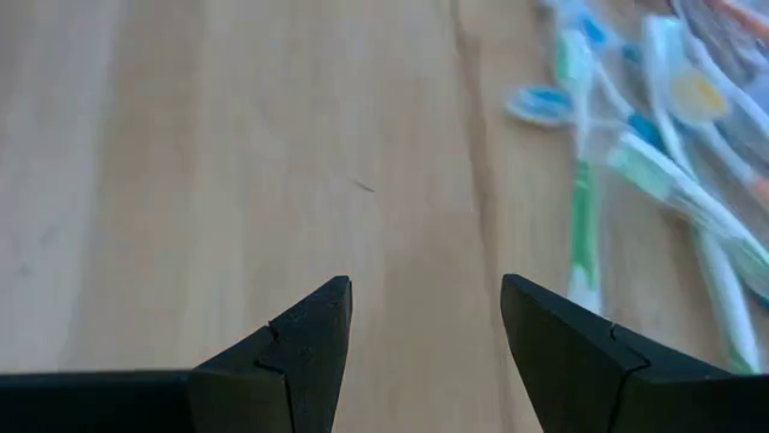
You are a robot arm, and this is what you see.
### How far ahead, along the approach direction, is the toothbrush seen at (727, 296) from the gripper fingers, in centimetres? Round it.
About 6 centimetres

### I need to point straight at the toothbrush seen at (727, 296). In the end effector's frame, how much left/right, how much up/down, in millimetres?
149 millimetres to the right, 39 millimetres down

